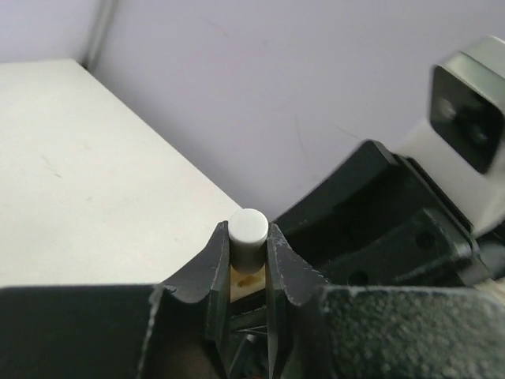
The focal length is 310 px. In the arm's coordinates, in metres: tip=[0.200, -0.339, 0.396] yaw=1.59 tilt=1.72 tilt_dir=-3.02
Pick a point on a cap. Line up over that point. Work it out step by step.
Cap: at (248, 238)
Spot straight below the gripper: below the picture
Offset right in the picture ≈ -0.012 m
Offset up in the picture ≈ -0.025 m, after correcting for the viewing angle (in raw pixels, the point is above the landing spot)
Picture right, in the arm's axes = (cos(yaw), sin(yaw)) = (cos(1.59), sin(1.59)) = (-0.019, 1.000)
Picture up, in the arm's axes = (-sin(yaw), cos(yaw)) = (-1.000, -0.019)
Move = offset right * picture right + offset up * picture up = -0.012 * (-0.019, 1.000) + (-0.025) * (-1.000, -0.019) = (0.025, -0.012) m
Goal = tip + move = (0.200, -0.339) + (0.025, -0.012) = (0.225, -0.351) m
Distance to move = sqrt(0.025^2 + (-0.012)^2) = 0.028 m
Lined up to begin with (within 0.02 m)? 0.028 >= 0.02, so no
